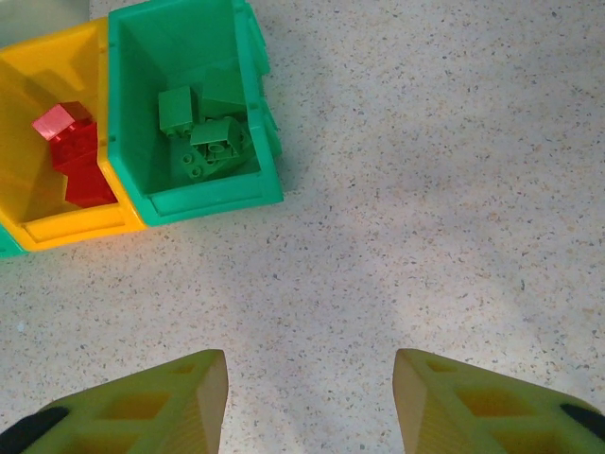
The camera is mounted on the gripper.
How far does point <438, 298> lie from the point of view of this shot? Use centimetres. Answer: about 28.4 centimetres
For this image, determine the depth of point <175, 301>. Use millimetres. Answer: about 325 millimetres
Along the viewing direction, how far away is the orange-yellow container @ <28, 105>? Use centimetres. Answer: about 35.8 centimetres
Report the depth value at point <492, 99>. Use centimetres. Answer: about 31.4 centimetres
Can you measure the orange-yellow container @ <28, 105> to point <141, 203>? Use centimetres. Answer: about 18.4 centimetres
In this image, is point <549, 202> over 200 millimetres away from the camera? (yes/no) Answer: yes
